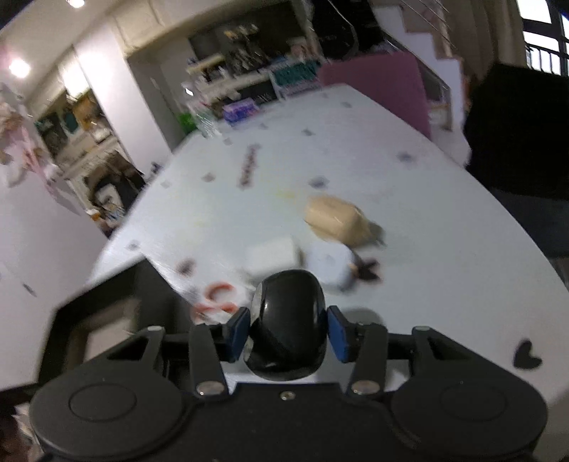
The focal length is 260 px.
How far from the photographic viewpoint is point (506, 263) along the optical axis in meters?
0.20

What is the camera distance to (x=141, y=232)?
19.01 inches

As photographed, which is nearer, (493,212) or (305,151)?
(493,212)

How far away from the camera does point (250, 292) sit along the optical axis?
10.61 inches

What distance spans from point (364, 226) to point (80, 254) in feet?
4.61

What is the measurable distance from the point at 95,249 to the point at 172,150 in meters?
1.22

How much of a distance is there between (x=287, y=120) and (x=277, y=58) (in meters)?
1.45

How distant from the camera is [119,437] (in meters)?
0.03

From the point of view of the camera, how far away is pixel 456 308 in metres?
0.19

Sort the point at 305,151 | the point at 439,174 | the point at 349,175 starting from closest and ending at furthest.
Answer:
the point at 439,174 → the point at 349,175 → the point at 305,151

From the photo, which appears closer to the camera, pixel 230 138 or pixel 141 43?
pixel 230 138

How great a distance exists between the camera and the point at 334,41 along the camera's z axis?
1411 mm

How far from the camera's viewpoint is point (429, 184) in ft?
1.04

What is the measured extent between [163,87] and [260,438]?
2.66m

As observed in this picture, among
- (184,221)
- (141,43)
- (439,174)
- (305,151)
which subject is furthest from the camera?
(141,43)

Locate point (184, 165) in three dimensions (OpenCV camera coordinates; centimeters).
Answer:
(-31.8, -24.3, 72.0)

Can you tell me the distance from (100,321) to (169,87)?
8.245 feet

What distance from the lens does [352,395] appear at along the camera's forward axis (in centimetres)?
5.3

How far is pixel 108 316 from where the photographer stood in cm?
29.7

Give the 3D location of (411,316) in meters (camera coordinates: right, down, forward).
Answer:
(0.101, 0.058, 0.201)

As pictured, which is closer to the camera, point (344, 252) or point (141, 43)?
point (344, 252)

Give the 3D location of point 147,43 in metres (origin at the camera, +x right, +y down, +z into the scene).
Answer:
(-1.111, -1.576, 1.373)

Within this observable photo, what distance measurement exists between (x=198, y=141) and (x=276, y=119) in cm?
33.0
